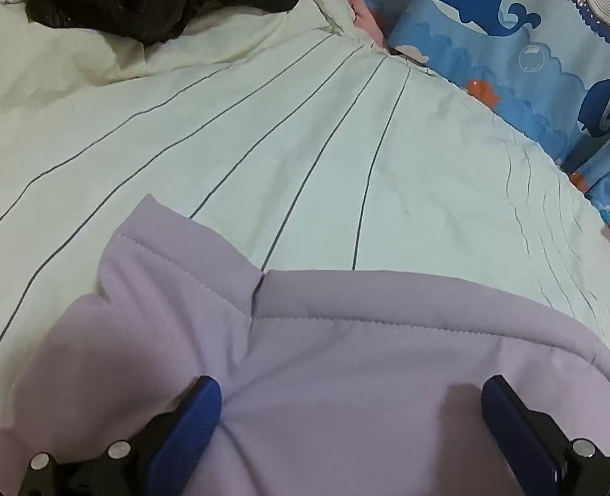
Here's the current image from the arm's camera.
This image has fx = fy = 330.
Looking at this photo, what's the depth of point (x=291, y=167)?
about 0.27 metres
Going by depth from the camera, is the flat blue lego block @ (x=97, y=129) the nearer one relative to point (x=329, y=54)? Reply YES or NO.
I can't answer that: there isn't a flat blue lego block in the photo.
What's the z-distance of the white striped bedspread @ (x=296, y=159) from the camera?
about 0.28 metres
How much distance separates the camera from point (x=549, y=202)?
about 0.49 metres
